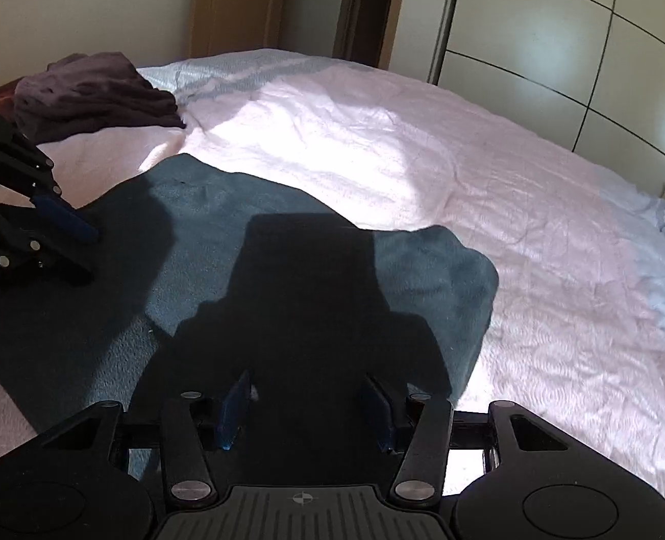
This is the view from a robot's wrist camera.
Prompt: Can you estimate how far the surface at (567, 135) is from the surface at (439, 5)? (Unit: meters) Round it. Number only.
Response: 1.0

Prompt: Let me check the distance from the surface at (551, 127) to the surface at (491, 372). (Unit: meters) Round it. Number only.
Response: 2.1

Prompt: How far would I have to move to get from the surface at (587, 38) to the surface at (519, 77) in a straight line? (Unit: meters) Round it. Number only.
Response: 0.5

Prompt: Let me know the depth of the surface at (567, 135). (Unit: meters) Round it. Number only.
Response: 1.7

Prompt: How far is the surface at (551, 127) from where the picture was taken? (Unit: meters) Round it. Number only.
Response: 1.7

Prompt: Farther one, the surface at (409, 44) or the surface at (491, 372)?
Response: surface at (409, 44)

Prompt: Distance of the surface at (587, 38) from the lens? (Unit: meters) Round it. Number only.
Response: 1.5

